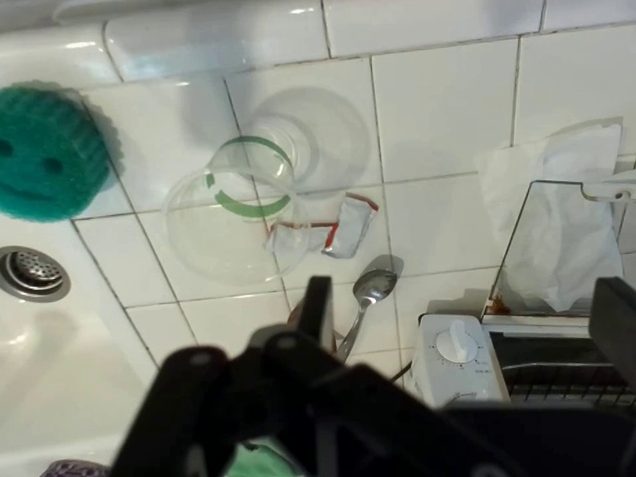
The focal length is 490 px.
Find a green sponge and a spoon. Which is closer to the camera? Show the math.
Green sponge: pixel (25, 128), depth ≈ 34.0 cm
Spoon: pixel (375, 283), depth ≈ 46.6 cm
Compare the depths: 34.0 < 46.6
Answer: green sponge
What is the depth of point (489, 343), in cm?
48.8
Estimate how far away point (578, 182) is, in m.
0.40
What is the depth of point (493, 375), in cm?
44.9
